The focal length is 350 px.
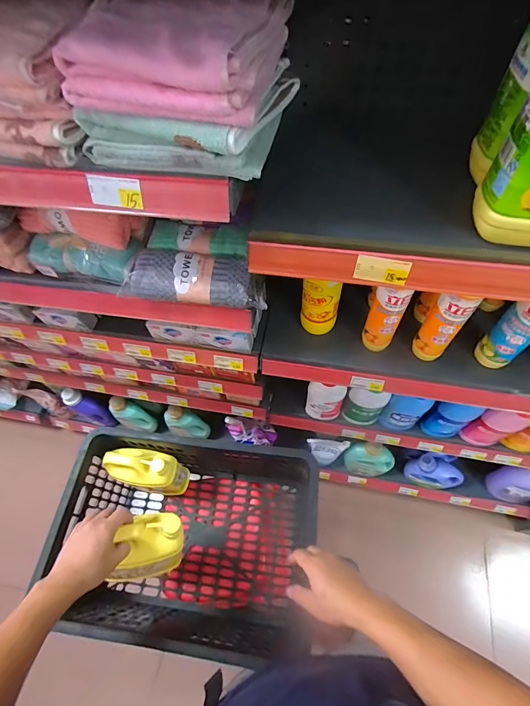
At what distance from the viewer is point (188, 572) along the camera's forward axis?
84.4cm

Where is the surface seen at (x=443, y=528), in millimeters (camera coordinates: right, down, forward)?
(647, 636, 1268)

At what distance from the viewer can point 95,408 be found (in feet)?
4.273

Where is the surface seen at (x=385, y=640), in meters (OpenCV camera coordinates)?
(0.129, 0.310, 0.377)

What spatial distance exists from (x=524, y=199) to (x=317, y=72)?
0.345 metres

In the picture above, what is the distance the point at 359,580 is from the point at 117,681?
1.797 m

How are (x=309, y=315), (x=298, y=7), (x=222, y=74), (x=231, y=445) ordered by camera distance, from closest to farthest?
(x=222, y=74), (x=298, y=7), (x=309, y=315), (x=231, y=445)

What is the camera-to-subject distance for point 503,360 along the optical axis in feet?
1.975

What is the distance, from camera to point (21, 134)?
0.350 metres

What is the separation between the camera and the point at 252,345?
687 mm

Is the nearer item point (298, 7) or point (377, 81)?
point (298, 7)

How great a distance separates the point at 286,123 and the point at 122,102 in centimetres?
30.0

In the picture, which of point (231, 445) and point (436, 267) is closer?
point (436, 267)

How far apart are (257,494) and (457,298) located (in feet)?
2.239

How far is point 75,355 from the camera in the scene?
34.52 inches

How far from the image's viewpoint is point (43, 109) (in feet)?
1.107

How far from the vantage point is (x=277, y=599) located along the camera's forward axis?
0.808 metres

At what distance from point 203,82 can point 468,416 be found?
2.610 feet

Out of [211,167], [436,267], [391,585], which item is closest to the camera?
[211,167]

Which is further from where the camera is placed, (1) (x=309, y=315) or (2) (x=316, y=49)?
(1) (x=309, y=315)

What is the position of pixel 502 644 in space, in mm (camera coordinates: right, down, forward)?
(1206, 1479, 1774)

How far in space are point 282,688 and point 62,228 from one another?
65.3 cm

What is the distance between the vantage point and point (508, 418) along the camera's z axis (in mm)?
750
